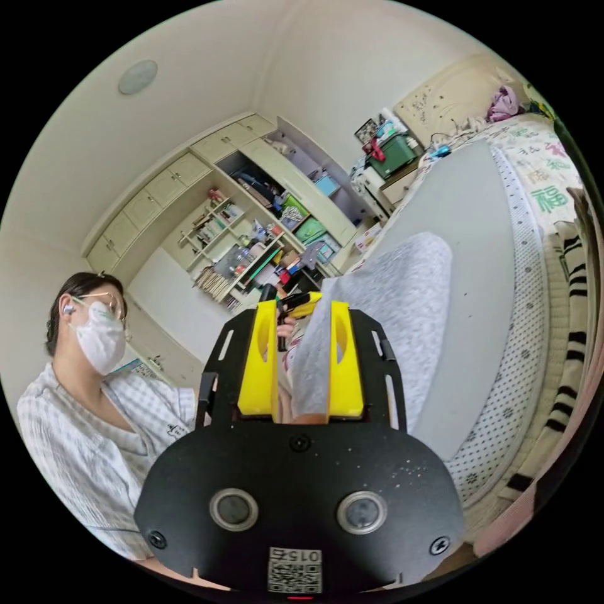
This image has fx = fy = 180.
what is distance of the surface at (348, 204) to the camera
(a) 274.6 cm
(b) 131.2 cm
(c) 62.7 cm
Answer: (a) 274.6 cm
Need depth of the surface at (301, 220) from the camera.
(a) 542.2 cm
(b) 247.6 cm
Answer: (b) 247.6 cm
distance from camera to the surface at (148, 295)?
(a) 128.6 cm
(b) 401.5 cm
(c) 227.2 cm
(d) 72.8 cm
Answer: (c) 227.2 cm
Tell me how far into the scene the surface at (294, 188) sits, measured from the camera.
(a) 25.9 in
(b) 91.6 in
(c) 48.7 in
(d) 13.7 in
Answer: (b) 91.6 in
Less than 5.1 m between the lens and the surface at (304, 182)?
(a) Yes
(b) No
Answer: (a) Yes
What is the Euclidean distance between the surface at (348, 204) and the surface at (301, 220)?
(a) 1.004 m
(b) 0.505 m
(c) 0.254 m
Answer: (a) 1.004 m
